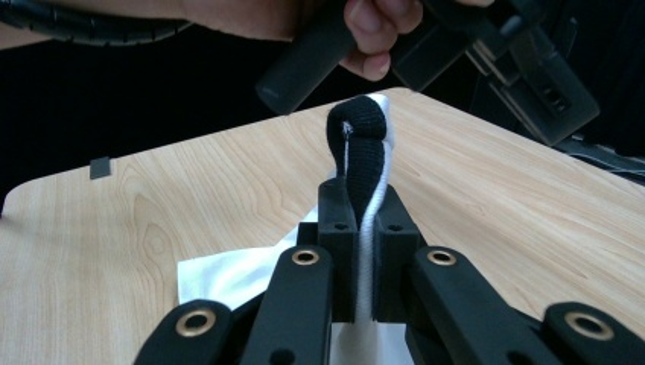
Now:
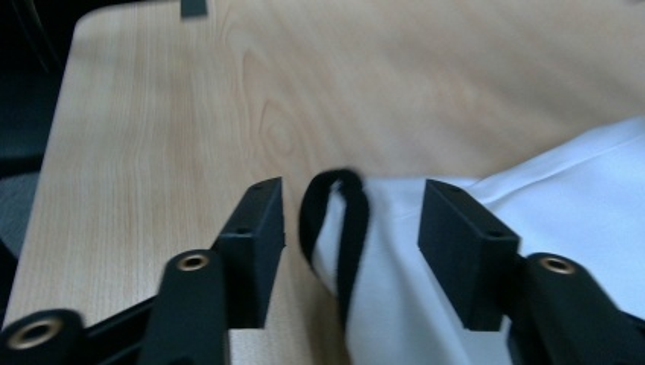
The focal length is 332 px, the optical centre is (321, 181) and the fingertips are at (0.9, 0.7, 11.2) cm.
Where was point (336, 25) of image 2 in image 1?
[200, 167]
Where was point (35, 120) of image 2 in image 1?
out of view
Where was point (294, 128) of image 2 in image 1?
[166, 237]
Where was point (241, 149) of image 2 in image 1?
[129, 255]
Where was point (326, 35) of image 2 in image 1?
[192, 175]
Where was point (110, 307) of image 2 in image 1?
out of view
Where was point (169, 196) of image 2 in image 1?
[79, 293]
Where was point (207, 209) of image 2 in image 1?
[105, 294]
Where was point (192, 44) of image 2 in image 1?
[98, 195]
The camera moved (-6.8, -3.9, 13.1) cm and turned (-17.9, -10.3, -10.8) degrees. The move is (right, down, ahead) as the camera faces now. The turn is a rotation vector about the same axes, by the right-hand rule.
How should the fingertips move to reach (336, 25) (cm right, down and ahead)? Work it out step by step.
Same point in image 1: (200, 167)
Lens distortion: small
With the camera's turn undone = (200, 167) rotated by (17.9, 10.3, 10.8) degrees = (273, 44)
Shift in x = 273 − 336 = -63 px
Pixels from centre = 273 − 321 = -48 px
Depth = (focal length × move right − pixels from centre × move ahead) ÷ shift = (332 × (-6.8) − (-48) × 13.1) ÷ (-63) = (-2257.6 − (-628.8)) ÷ (-63) = -1628.8 ÷ (-63) = 25.9 cm
Right of the camera = (x − centre x) × depth ÷ focal length = (336 − 321) × 25.9 ÷ 332 = 1.2 cm
Down from the camera = (y − centre y) × depth ÷ focal length = (25 − 181) × 25.9 ÷ 332 = -12.2 cm
Offset = (right, down, depth) − fingertips = (1.2, -12.2, 25.9) − (0.9, 0.7, 11.2) = (0.3, -12.9, 14.7) cm
Is that point where the fingertips would close? no
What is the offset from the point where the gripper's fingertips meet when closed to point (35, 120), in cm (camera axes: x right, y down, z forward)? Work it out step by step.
Same point in image 1: out of view, so can't triangulate
Depth ≈ 21.1 cm
Right of the camera ≈ -18.4 cm
Down from the camera ≈ -3.9 cm
Offset = (right, down, depth) − fingertips = (-18.4, -3.9, 21.1) − (0.9, 0.7, 11.2) = (-19.3, -4.6, 9.9) cm
Is that point where the fingertips would close? no
